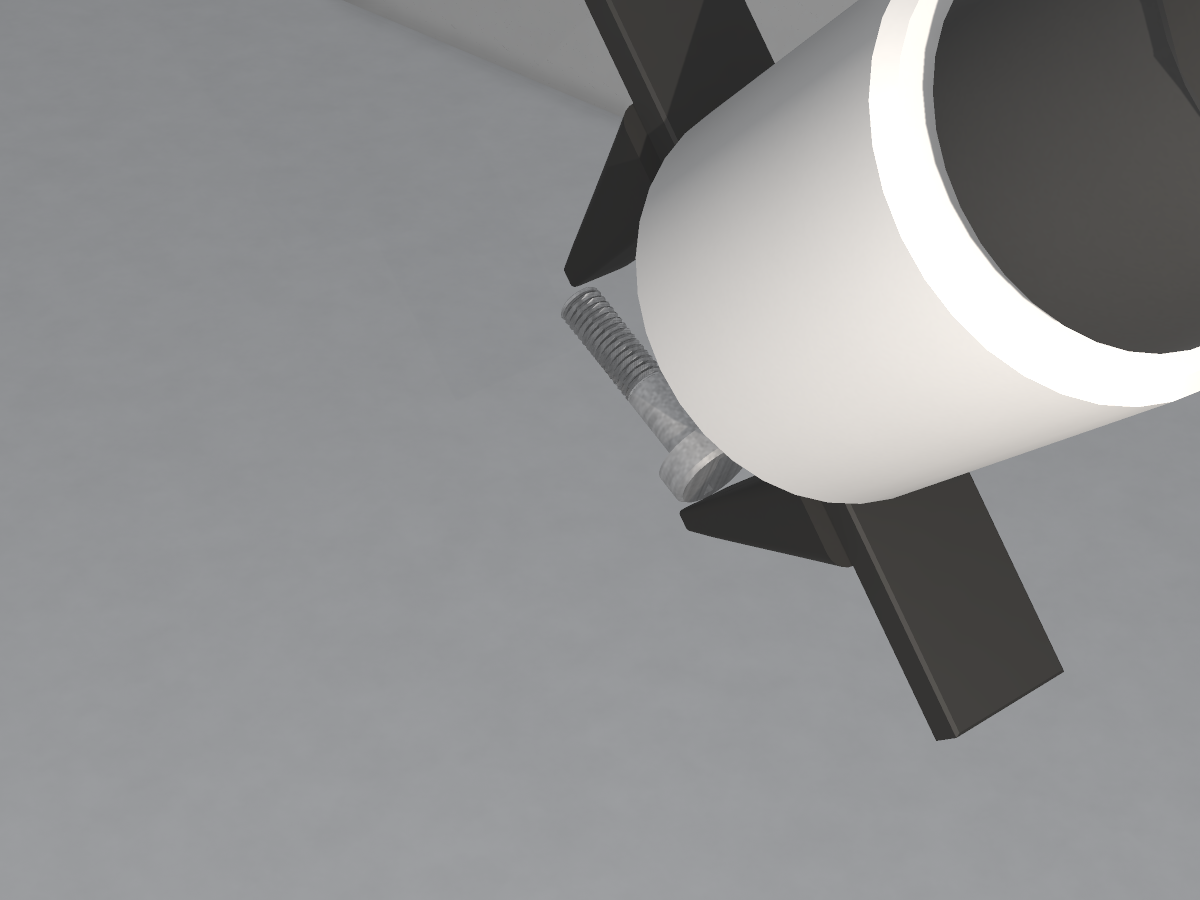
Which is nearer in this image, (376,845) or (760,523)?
(760,523)

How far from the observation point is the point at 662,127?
0.29 metres

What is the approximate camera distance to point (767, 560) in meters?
2.38

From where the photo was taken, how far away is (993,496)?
8.183 feet

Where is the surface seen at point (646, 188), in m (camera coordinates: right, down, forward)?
(0.007, -0.038, 0.291)

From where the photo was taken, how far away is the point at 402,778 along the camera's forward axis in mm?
2078

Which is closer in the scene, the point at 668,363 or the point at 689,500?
the point at 668,363

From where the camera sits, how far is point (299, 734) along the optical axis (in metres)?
2.13

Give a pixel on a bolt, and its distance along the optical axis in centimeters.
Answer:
(650, 397), 33.4 centimeters

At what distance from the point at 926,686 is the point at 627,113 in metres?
0.09

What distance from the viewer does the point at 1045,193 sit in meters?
0.21

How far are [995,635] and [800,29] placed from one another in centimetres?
279.1

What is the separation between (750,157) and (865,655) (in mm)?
2035

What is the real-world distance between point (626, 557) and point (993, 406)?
7.062ft

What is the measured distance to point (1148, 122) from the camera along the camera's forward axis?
0.19 meters

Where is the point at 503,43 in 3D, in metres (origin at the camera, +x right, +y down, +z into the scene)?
(-0.165, -0.694, 3.457)

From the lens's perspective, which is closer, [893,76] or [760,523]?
[893,76]

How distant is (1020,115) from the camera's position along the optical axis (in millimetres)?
207
